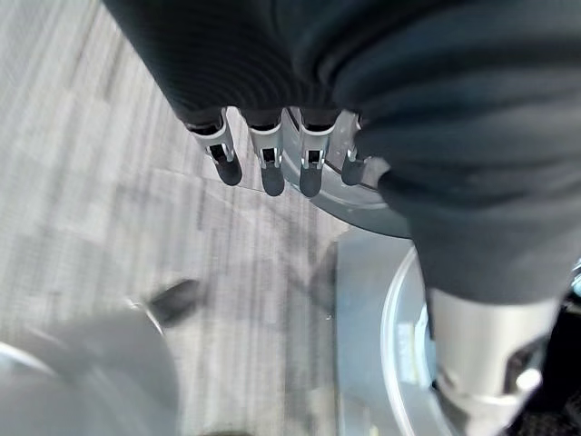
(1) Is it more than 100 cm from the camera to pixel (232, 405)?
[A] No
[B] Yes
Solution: A
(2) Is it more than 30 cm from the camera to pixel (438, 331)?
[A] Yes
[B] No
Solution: B
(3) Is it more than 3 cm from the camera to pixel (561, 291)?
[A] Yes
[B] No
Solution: A
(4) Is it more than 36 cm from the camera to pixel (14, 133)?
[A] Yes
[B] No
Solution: A
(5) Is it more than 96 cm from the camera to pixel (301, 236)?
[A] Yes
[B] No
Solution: B
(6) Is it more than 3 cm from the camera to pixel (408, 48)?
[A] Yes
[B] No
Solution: A
